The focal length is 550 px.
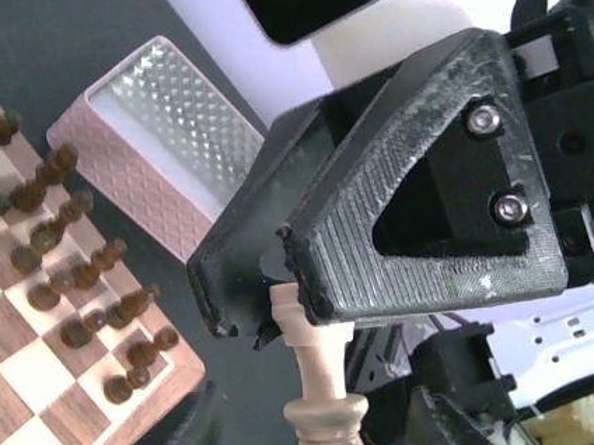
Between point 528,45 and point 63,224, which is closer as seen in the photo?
point 528,45

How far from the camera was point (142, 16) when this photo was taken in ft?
2.044

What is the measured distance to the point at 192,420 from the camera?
0.077 meters

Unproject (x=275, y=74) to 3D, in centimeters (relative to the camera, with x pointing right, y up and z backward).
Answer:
(-2.9, 19.8, -74.3)

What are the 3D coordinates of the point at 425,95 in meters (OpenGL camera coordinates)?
(0.025, 0.025, -0.107)

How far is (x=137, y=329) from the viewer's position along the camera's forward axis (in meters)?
0.347

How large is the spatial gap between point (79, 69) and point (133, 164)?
5.48 inches

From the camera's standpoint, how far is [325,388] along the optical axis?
0.092 meters

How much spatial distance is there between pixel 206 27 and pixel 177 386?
54.4 centimetres

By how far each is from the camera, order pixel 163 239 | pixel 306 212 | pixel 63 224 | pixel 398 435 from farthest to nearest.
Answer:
pixel 398 435 > pixel 163 239 > pixel 63 224 > pixel 306 212

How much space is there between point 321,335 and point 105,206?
1.183 feet

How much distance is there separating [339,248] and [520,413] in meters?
0.413

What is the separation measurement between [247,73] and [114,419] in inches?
21.59

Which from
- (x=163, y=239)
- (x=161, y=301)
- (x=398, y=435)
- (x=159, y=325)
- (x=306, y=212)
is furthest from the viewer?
(x=398, y=435)

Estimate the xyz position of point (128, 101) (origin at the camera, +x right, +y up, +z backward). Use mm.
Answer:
(-155, 111, -511)

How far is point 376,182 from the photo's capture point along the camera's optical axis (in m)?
0.095

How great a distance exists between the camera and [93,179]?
1.376 ft

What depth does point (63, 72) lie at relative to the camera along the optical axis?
46.8 cm

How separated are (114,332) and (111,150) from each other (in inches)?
5.50

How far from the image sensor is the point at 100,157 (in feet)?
1.338

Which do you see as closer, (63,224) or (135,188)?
(63,224)

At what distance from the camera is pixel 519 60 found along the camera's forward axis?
0.451ft

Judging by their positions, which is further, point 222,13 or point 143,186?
point 222,13
